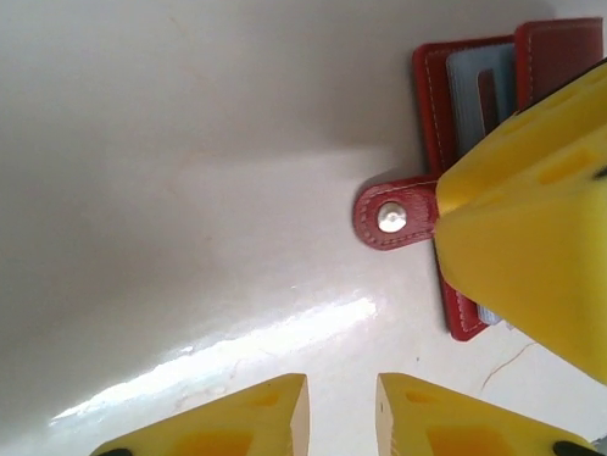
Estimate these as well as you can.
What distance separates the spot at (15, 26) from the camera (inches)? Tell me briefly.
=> Roughly 4.1 in from the viewpoint.
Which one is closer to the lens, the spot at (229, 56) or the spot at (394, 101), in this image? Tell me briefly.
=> The spot at (229, 56), I think.
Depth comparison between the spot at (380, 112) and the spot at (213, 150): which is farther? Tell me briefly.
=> The more distant is the spot at (380, 112).
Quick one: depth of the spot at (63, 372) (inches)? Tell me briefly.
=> I'd say 4.6 in.
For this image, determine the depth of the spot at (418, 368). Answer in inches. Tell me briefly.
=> 6.7 in.
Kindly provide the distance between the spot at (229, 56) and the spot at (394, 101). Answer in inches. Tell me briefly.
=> Roughly 2.2 in.
